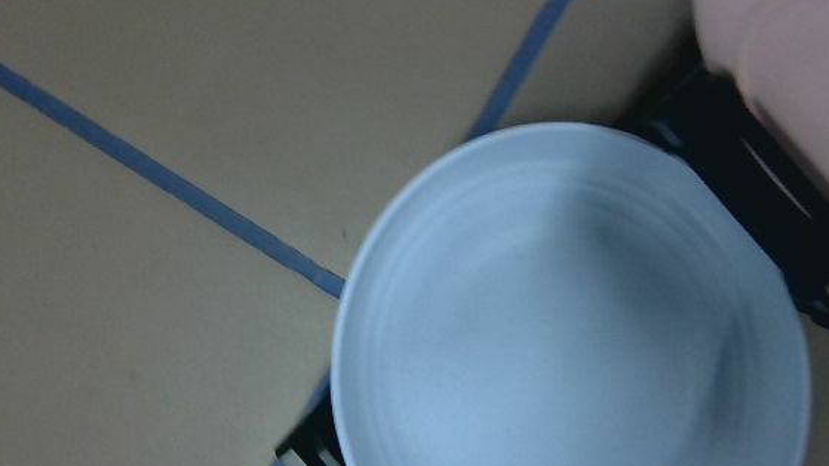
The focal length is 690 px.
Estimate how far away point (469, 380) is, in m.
0.319
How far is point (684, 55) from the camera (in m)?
0.320
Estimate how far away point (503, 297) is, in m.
0.317
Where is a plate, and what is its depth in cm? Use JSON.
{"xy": [570, 367], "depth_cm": 31.8}
